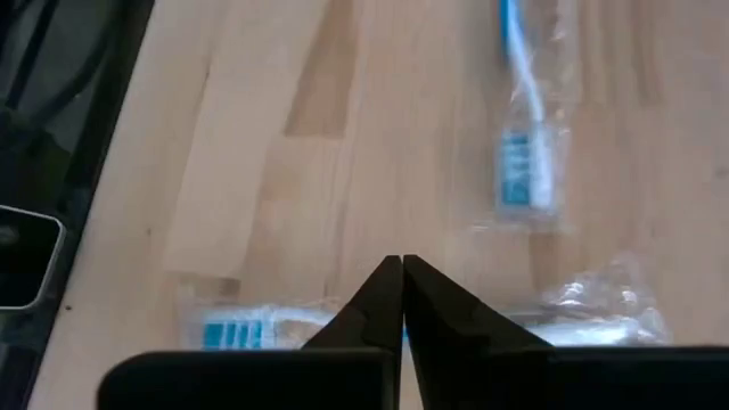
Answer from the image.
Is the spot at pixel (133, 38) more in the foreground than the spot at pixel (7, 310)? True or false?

False

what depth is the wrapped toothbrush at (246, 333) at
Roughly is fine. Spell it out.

Fifteen centimetres

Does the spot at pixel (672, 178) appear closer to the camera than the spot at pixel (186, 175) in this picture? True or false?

True

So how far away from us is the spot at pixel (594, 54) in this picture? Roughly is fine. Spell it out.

Sixteen centimetres

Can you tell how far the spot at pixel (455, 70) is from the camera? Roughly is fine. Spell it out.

Seventeen centimetres

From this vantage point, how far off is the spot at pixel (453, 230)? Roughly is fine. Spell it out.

Fifteen centimetres

